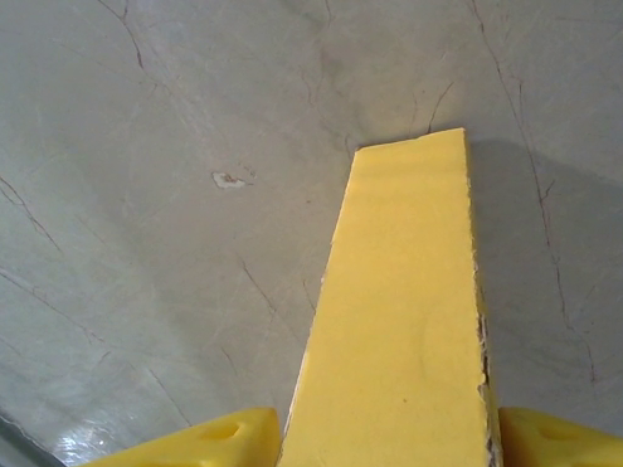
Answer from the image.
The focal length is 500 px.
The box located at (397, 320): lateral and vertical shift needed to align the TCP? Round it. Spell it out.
Zero centimetres to the right; two centimetres up

